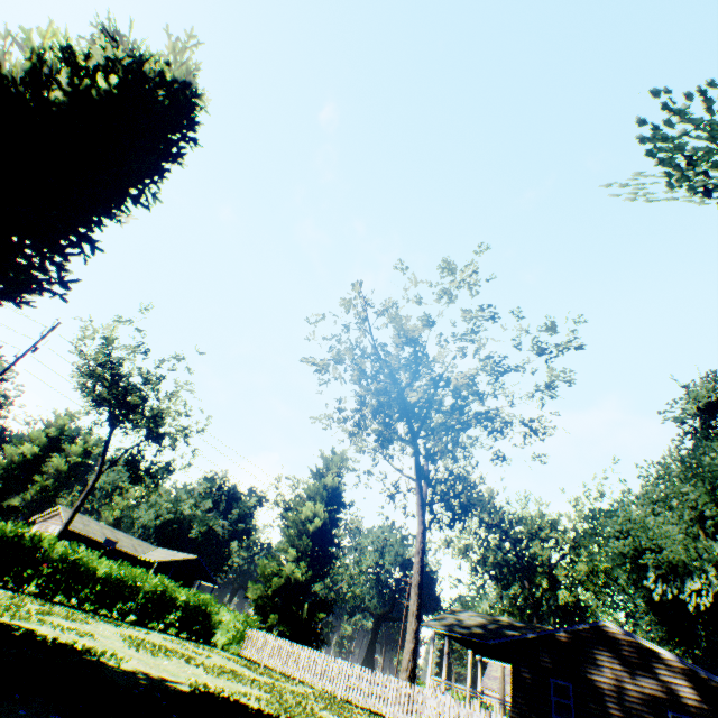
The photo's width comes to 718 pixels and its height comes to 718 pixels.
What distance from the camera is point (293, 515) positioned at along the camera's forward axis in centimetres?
3155

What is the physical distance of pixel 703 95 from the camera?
9.45 metres

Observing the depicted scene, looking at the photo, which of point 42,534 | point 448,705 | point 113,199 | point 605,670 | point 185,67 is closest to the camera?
point 113,199

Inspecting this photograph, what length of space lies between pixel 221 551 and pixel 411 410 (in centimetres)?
5917

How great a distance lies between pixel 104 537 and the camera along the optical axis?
45875 mm

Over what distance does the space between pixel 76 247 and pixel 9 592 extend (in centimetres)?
1309

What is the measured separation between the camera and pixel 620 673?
18.6 meters

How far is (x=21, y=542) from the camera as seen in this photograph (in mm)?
15594

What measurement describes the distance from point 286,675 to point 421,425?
1500 cm

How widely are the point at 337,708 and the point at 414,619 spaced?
6.04 metres

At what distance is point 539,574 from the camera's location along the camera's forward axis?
3750cm

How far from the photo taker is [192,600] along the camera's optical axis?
2086 centimetres

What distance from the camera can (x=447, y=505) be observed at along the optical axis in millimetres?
25375

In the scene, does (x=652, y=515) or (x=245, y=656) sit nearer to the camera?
(x=245, y=656)

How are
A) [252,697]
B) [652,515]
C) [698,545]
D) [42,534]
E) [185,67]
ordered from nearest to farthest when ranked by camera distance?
[252,697], [185,67], [42,534], [698,545], [652,515]

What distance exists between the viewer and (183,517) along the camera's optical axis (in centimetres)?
6631

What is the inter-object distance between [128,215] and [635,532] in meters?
35.8

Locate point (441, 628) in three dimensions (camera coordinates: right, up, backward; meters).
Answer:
(5.37, -17.58, -23.39)

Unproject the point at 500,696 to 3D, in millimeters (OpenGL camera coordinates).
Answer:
(14503, -34452, -36688)

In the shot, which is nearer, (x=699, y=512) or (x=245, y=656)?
(x=245, y=656)

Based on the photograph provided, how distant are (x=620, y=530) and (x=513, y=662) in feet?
40.6

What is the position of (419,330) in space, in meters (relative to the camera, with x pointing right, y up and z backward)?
(3.61, 1.72, -21.59)

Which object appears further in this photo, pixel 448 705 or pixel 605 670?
pixel 605 670
